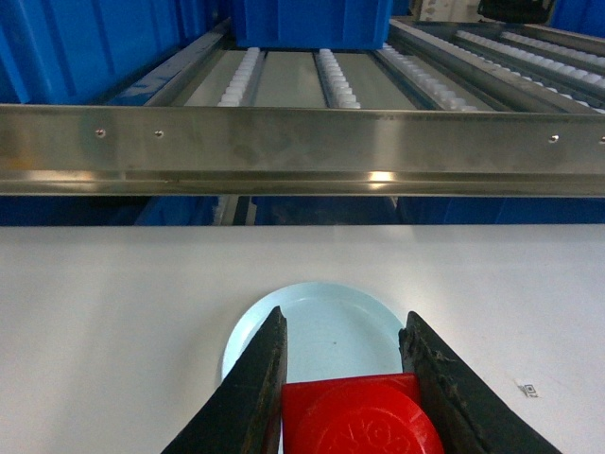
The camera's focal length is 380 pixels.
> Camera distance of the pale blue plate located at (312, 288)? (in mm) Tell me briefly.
That's 419 mm.
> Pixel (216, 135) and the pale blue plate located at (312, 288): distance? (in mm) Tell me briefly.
Straight line: 189 mm.
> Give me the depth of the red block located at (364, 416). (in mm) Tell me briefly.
The camera is 68 mm from the red block located at (364, 416).
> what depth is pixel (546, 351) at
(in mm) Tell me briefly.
Approximately 399 mm.
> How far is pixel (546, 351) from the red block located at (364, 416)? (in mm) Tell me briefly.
Approximately 419 mm.
